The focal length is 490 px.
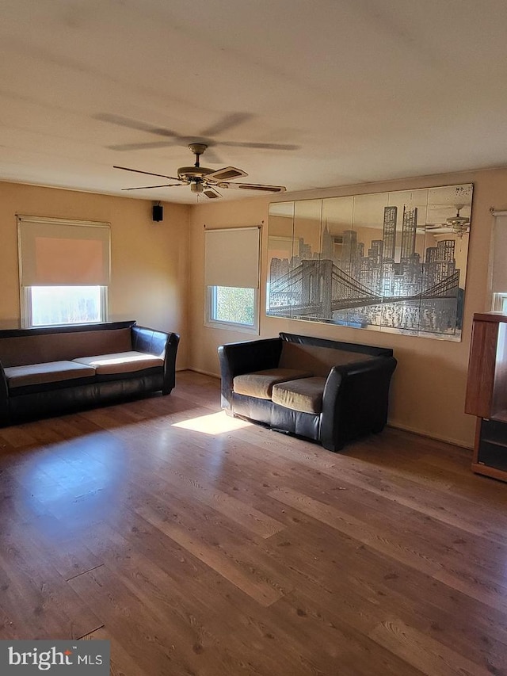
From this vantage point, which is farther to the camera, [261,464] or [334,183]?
[334,183]

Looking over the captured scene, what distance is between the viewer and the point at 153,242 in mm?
6566

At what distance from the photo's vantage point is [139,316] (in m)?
6.54

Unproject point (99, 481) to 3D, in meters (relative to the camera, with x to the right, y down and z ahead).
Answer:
(-1.09, 1.01, 3.47)

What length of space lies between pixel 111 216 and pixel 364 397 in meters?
3.84

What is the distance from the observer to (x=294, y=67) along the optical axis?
6.88 ft

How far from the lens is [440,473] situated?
3.75m

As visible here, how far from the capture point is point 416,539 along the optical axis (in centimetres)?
284

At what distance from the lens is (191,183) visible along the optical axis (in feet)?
11.7

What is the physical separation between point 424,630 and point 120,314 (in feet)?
16.8

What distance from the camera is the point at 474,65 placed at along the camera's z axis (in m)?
2.01

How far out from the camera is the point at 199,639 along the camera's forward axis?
2.04m

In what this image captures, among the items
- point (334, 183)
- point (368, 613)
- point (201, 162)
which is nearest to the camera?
point (368, 613)

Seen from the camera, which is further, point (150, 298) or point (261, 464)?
point (150, 298)

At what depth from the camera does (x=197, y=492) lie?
11.0 ft

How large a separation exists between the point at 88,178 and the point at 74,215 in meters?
0.92

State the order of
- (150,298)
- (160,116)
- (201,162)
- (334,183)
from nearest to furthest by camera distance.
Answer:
(160,116), (201,162), (334,183), (150,298)

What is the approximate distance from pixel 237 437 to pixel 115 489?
1358 mm

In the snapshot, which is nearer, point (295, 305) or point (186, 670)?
point (186, 670)

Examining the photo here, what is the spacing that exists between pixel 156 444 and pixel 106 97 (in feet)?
8.98

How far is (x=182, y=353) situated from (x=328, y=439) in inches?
137

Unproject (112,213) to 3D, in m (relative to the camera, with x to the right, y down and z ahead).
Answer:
(-1.74, -1.54, 6.10)

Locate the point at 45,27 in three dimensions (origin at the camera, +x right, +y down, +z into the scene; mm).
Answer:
(-757, -1131, 1791)
